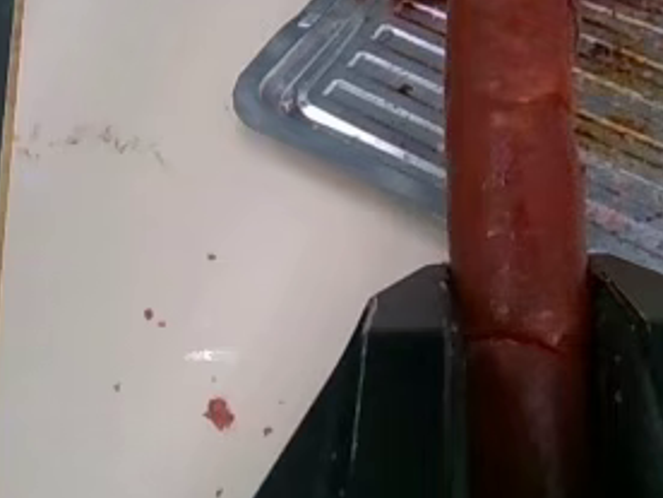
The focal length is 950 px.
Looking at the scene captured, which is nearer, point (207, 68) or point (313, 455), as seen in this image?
point (313, 455)

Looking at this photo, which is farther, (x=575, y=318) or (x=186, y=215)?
(x=186, y=215)

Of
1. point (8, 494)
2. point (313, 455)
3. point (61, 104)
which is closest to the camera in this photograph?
point (313, 455)

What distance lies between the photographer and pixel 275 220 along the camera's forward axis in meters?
0.28

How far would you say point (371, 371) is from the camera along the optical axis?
0.07 metres

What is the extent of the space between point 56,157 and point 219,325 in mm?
81

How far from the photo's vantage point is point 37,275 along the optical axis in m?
0.28

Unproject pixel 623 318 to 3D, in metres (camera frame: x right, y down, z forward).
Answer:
(0.025, 0.006, 0.078)

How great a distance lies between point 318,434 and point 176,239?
215 millimetres

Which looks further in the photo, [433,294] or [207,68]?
[207,68]

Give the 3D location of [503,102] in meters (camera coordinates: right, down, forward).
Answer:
(0.017, -0.014, 0.090)

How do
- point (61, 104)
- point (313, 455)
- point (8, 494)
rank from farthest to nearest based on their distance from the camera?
1. point (61, 104)
2. point (8, 494)
3. point (313, 455)

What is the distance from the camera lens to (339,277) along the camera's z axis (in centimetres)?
26.4

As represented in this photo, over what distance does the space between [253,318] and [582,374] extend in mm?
186

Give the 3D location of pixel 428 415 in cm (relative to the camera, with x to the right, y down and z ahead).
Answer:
(0.7, 1.2, 6.8)

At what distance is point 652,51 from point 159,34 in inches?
6.32

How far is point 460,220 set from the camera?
0.09 m

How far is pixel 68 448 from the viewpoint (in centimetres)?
25.5

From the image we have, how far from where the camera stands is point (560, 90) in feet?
0.30

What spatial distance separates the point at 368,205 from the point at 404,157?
0.02 m

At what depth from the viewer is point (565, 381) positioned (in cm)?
8.2

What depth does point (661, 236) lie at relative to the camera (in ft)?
0.78

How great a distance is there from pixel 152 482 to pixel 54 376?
0.04 metres
